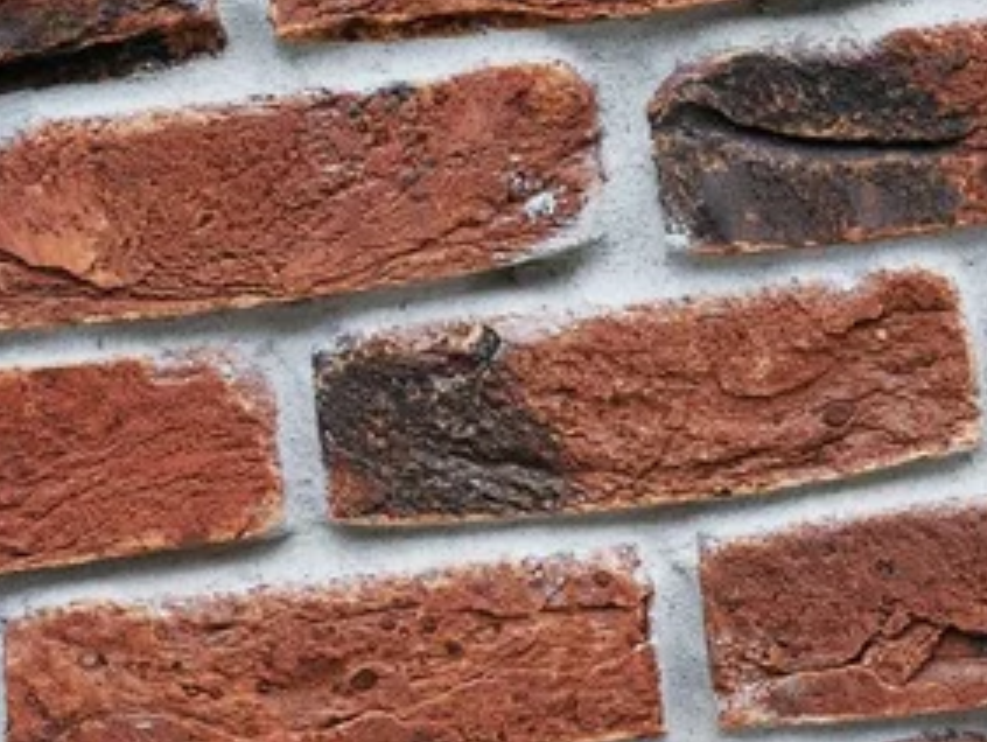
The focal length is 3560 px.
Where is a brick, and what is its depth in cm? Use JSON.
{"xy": [645, 400], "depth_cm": 114.1}
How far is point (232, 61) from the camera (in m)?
1.141
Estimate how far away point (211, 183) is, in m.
1.135
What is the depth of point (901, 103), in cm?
113.7
